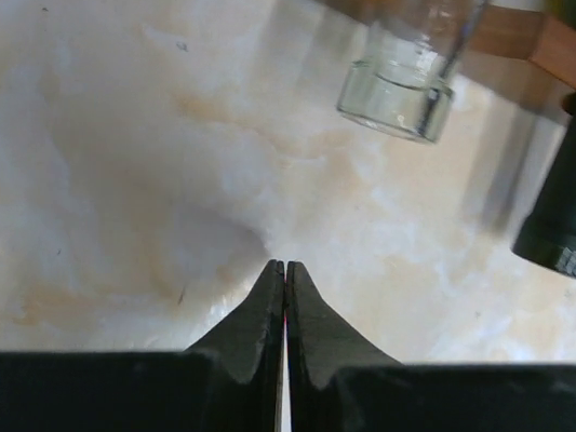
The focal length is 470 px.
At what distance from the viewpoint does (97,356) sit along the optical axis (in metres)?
0.035

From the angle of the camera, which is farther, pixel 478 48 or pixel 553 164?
pixel 553 164

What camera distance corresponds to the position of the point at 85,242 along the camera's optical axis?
0.449 ft

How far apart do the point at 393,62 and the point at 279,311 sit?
2.98 inches

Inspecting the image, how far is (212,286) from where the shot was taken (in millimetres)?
157

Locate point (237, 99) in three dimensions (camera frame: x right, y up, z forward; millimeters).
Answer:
(-16, 37, 147)

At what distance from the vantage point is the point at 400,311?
194mm

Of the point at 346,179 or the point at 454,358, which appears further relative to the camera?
the point at 454,358

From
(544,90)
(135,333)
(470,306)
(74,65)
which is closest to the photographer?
(74,65)

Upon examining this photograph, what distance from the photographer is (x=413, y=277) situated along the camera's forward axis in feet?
0.635

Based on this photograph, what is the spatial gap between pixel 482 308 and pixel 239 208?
13.0 centimetres

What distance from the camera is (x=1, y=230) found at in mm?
127

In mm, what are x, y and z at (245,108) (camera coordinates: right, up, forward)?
(-14, 34, 149)

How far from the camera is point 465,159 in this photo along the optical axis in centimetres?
19.2

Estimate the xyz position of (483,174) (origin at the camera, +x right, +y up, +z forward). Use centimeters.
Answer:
(8.3, 1.8, 19.8)

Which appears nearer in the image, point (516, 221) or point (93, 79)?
point (93, 79)

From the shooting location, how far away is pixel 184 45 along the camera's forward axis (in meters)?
0.137

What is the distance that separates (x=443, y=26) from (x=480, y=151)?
79 millimetres

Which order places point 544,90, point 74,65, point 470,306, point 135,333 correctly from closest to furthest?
1. point 74,65
2. point 135,333
3. point 544,90
4. point 470,306

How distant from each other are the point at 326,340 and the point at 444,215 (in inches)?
4.92

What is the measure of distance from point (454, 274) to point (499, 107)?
0.074 m

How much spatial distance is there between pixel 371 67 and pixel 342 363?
0.290ft

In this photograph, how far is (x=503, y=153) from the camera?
0.658 ft
